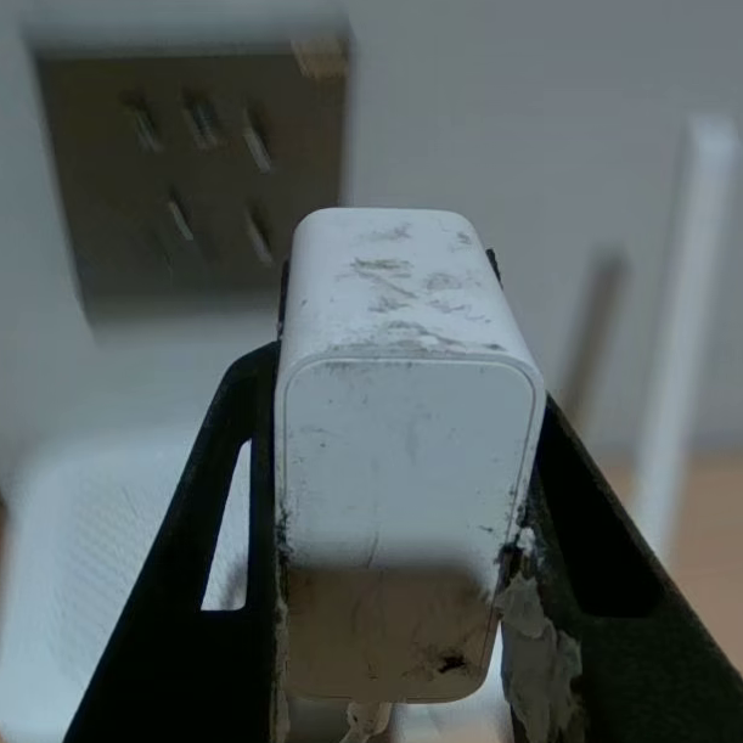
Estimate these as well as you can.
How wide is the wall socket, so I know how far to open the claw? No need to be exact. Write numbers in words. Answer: nine centimetres
